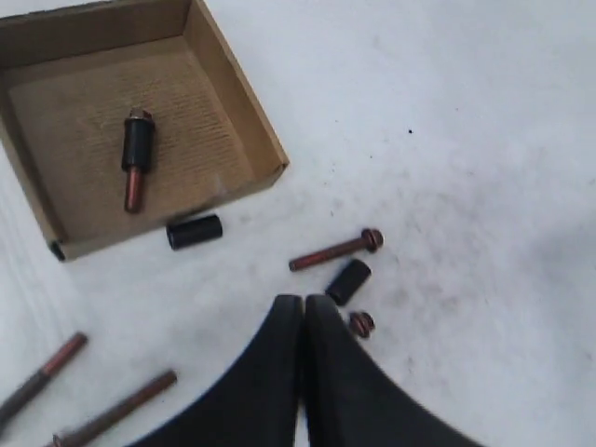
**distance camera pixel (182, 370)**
28.1 cm.

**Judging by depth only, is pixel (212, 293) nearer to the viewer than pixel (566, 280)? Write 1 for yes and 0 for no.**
1

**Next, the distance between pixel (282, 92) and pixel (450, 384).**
25.7 cm.

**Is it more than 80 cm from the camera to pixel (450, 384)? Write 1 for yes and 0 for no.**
0

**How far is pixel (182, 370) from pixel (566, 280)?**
32.2 cm.

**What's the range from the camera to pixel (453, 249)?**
37.4 cm.

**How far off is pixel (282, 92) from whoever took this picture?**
38.2 cm.

